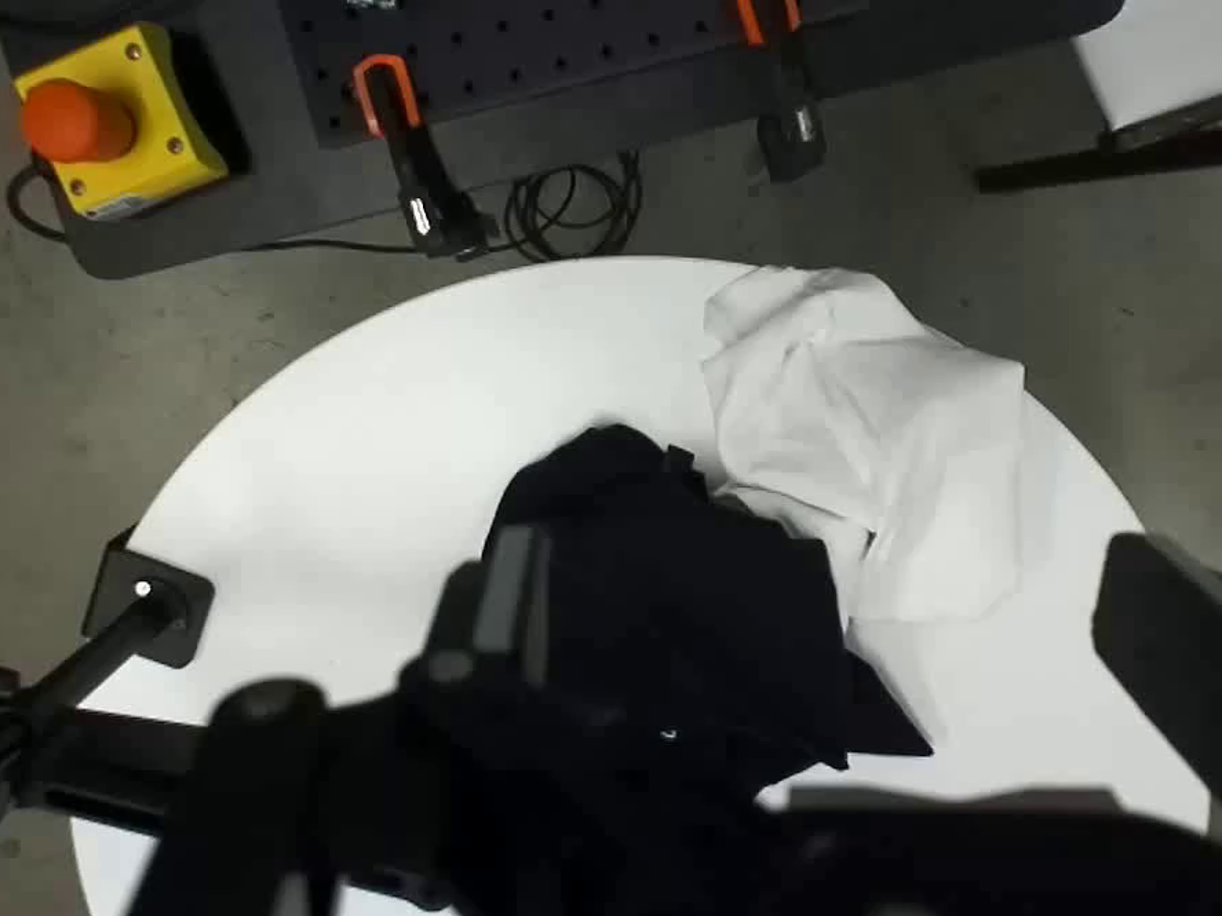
Q: Ignore everything else; how wide is the white cloth at pixel [863, 407]? In inches, please. Answer in JSON.
A: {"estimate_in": 8.0}
